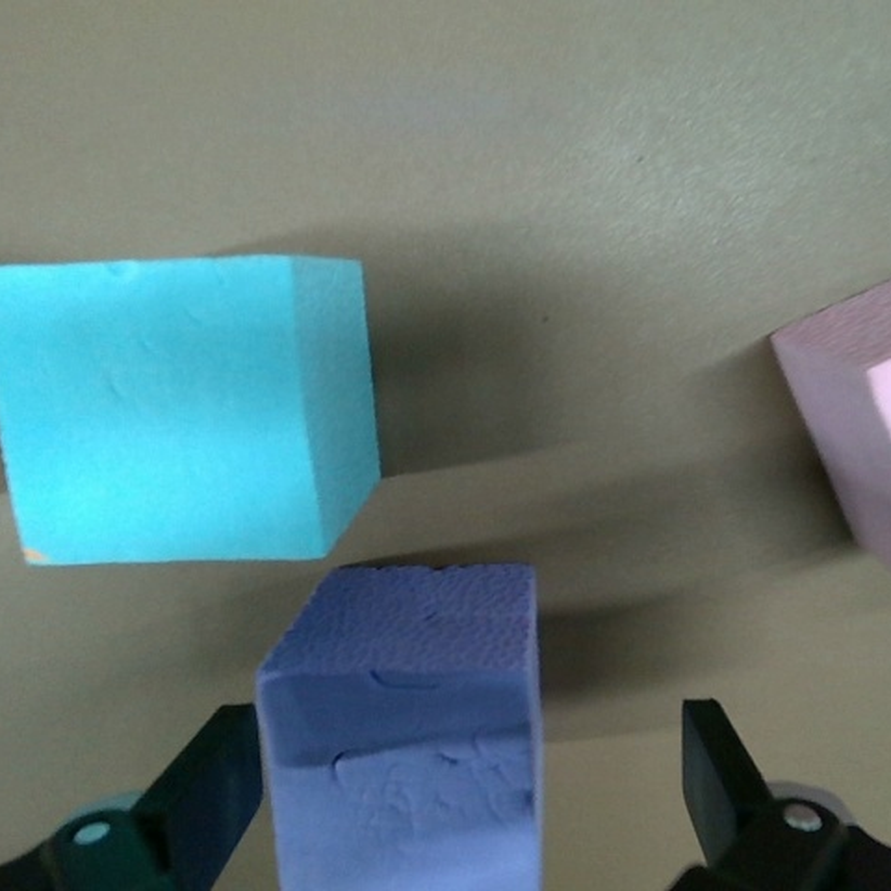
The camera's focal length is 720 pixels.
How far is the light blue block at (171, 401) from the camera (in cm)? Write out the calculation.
Physical span: about 5.7 cm
Edges: (166, 261), (178, 560)
Span in the image = sqrt((178 - 166)^2 + (560 - 261)^2) = 299 px
Depth = focal length * physical span / span in the image = 720 * 5.7 / 299 = 13.7 cm
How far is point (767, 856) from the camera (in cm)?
9.5
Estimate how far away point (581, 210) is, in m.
0.178
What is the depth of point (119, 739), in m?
0.218
